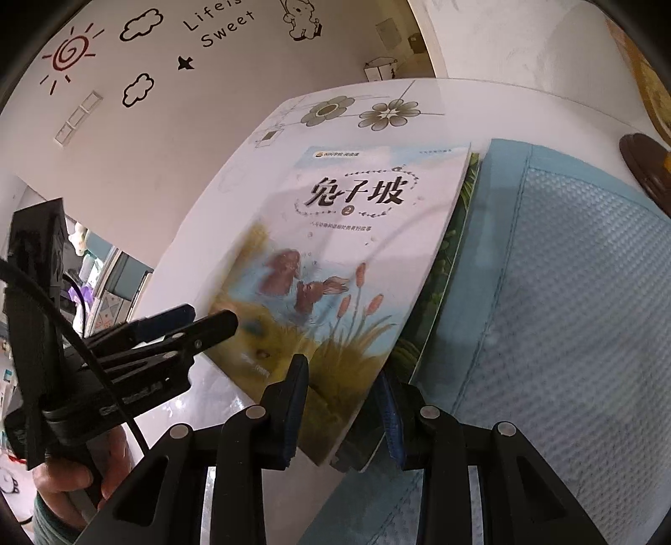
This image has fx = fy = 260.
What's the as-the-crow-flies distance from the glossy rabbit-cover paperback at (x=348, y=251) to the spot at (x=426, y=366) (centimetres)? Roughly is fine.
8 cm

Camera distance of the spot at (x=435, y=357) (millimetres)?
118 mm

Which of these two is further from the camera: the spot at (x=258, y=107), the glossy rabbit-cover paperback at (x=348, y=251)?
the spot at (x=258, y=107)

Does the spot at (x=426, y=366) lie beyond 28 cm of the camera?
no

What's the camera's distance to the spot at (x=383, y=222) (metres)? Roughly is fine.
0.16 m

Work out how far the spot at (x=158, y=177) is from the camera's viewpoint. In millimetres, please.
839 mm

